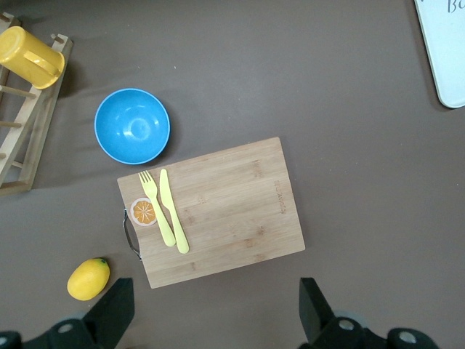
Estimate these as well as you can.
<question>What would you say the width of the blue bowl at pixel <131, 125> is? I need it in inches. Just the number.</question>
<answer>5.2</answer>
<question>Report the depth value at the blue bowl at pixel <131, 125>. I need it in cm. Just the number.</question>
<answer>54.2</answer>
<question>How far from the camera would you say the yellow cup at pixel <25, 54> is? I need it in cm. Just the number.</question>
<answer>42.8</answer>
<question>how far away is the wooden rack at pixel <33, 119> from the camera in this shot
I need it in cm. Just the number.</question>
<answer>50.1</answer>
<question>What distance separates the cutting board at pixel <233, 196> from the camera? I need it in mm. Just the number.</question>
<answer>561</answer>
